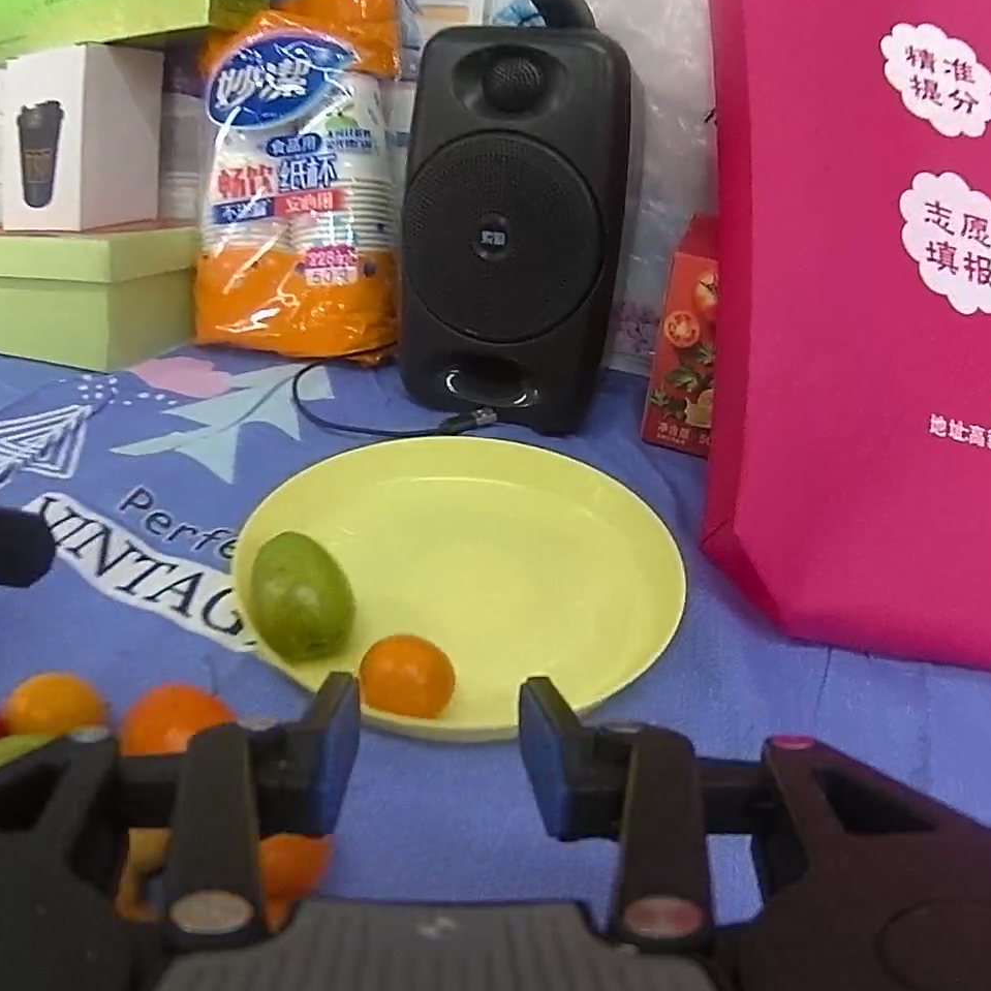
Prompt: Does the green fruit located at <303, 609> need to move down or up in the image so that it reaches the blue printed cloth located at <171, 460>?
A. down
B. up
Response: B

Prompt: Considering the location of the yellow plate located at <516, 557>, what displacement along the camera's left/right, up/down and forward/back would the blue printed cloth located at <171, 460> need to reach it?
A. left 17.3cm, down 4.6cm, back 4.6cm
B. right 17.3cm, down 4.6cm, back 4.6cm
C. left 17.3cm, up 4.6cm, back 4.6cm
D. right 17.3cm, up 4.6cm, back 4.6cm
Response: B

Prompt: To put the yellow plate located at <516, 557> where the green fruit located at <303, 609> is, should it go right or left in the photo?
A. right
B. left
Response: B

